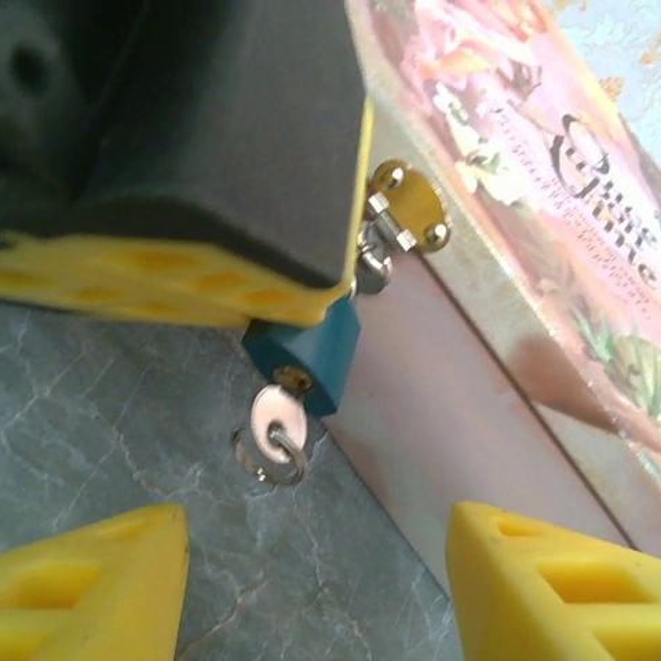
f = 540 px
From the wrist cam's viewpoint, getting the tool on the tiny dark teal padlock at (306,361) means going up.
